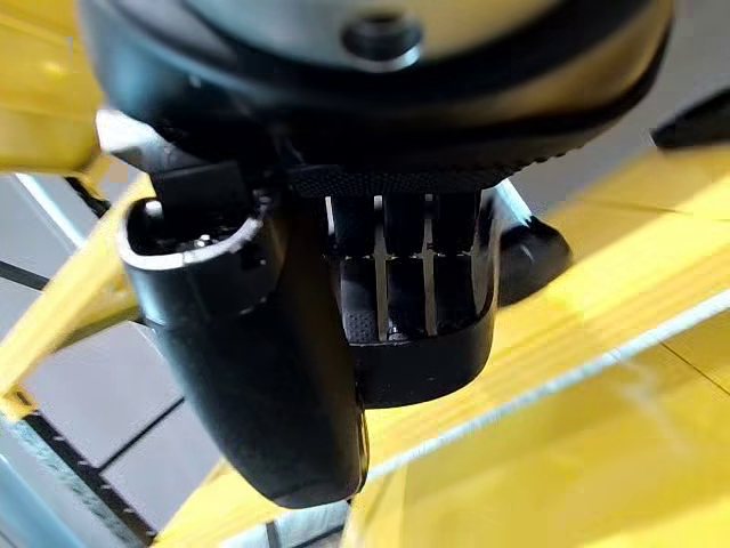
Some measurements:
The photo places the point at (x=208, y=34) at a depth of 4.0cm.
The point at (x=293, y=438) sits 7.6cm from the camera.
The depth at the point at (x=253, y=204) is 5.5cm.
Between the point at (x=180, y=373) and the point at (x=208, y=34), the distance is 5.3cm.
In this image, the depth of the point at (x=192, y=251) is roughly 5.3cm.
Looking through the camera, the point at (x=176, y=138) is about 5.2cm away.
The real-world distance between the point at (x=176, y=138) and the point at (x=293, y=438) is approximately 6.2cm.
